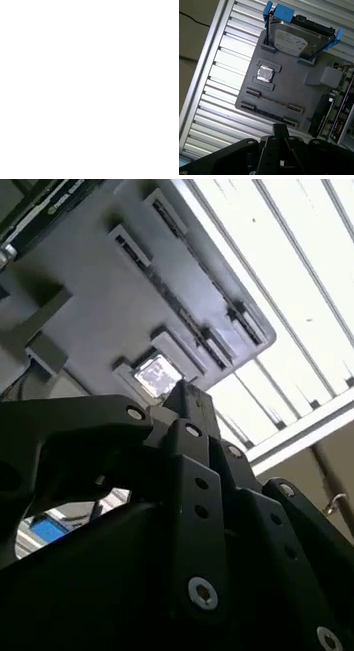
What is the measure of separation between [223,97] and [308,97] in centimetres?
21.1

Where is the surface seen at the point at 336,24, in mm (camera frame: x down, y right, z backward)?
(-156, 175, -356)

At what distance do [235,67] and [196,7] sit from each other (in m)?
1.025

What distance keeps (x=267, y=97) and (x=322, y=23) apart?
23.0cm

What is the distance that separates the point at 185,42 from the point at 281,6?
1.146 meters

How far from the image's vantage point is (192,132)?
370 mm

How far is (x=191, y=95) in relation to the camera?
0.363 metres

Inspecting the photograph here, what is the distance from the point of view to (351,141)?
0.273m

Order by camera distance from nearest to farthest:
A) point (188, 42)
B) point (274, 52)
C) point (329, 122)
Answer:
1. point (274, 52)
2. point (329, 122)
3. point (188, 42)

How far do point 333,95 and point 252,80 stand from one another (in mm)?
180

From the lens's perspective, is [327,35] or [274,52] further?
[274,52]

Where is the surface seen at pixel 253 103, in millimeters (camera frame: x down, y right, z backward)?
(40, -32, -356)

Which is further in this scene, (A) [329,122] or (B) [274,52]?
(A) [329,122]

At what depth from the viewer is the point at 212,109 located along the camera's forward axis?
368mm

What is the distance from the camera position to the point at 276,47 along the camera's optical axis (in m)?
0.327

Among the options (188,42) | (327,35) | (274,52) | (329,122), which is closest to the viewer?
(327,35)

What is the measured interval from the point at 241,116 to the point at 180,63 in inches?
39.45

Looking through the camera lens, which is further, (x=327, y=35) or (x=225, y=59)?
(x=225, y=59)

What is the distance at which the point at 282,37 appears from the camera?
259mm

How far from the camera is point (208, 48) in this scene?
0.359 m

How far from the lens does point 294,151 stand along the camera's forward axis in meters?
0.092

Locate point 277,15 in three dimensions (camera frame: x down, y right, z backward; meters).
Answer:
(-0.100, 0.015, -0.200)

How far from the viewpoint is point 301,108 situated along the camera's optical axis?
0.334 meters
